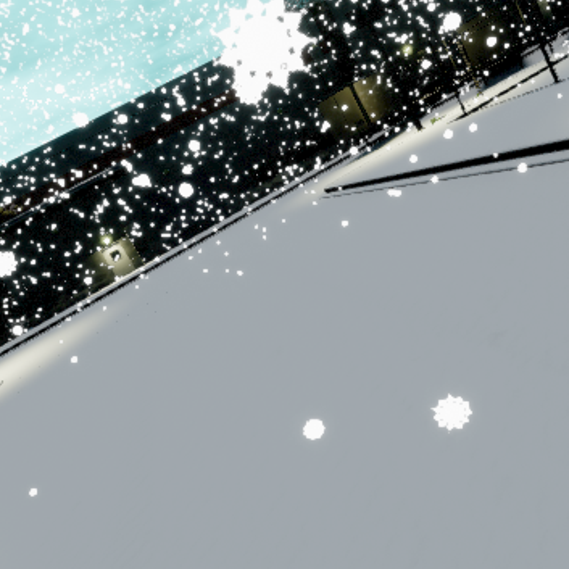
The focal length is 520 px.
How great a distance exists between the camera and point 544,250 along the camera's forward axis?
5.98 metres

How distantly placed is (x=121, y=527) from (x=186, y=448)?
1.12 meters

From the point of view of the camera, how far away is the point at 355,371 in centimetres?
566

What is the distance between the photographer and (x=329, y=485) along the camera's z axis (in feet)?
13.5

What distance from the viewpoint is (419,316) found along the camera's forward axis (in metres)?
6.10

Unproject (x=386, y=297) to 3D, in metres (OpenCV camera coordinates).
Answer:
(1.42, 0.16, 7.23)

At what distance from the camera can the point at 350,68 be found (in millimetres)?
42432

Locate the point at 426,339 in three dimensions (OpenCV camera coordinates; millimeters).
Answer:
(1495, 558, 5482)

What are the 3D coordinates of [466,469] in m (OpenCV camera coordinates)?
(1.22, 1.22, 3.53)

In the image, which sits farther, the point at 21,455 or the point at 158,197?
the point at 158,197

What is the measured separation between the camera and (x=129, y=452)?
6.93 m

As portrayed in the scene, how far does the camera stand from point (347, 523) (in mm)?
3670

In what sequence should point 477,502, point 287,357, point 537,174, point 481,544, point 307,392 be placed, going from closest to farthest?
point 481,544
point 477,502
point 307,392
point 287,357
point 537,174

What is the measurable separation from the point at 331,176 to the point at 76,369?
19111 millimetres

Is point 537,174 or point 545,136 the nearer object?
point 537,174

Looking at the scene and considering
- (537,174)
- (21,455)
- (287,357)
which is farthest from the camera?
(21,455)

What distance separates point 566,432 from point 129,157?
3854 cm

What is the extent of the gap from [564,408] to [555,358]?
606mm

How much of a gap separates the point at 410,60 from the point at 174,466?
120 feet

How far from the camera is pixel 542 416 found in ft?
11.8

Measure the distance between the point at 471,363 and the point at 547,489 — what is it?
5.49 feet

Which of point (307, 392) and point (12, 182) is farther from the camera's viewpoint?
point (12, 182)

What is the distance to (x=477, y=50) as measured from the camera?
28.6 meters
